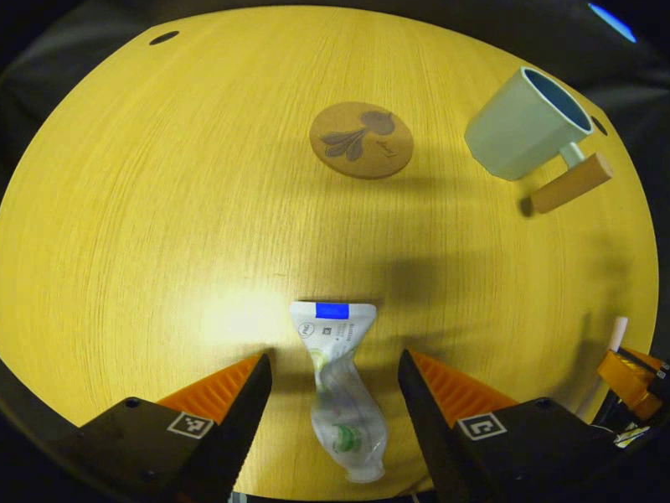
Question: Checking: how far is the point at (440, 82) from my camera right now in cm? No need to be exact.
Answer: ~23 centimeters

Question: How far is the point at (204, 136) from the point at (315, 452) in cm? No need to be exact.
Answer: ~30 centimeters

Question: Estimate how far from the lens the point at (315, 452) is. Measure in cm. No need to be exact.
Answer: ~15 centimeters

